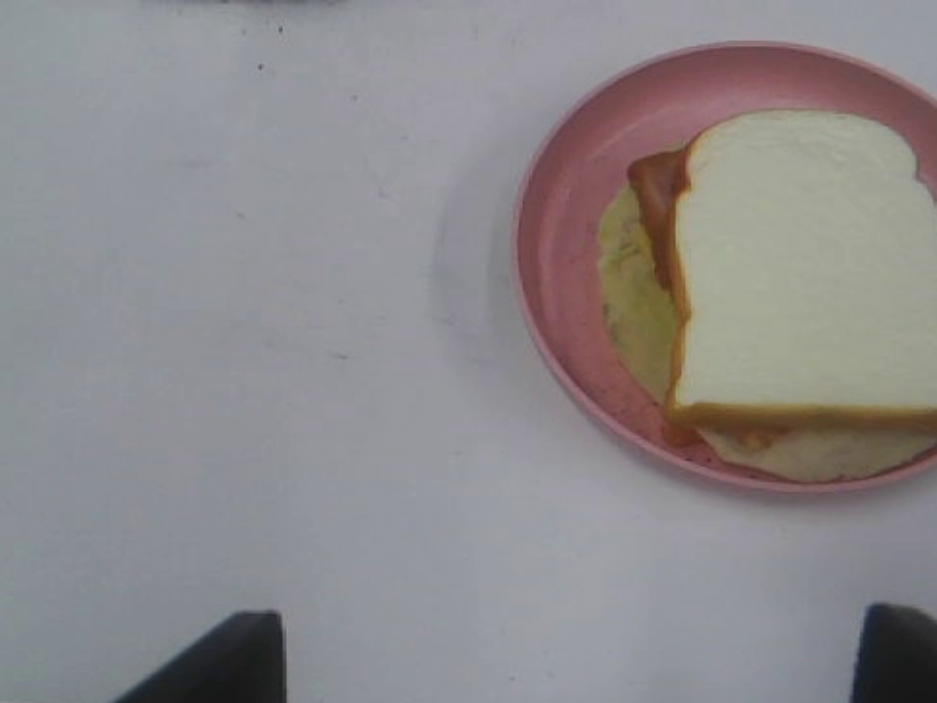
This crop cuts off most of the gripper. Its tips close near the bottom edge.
Prompt: How far should the end effector advance along its axis to be level with the round pink plate @ [574, 175]? Roughly is fine.
Response: Approx. 0.33 m.

Prompt: Sideways move to line up with the sandwich @ [812, 270], please. Roughly is fine.
Response: Right by 0.09 m.

Prompt: What forward distance along the tool axis separates the fingertips from the sandwich @ [812, 270]? Roughly is fine.
Response: Approx. 0.25 m.

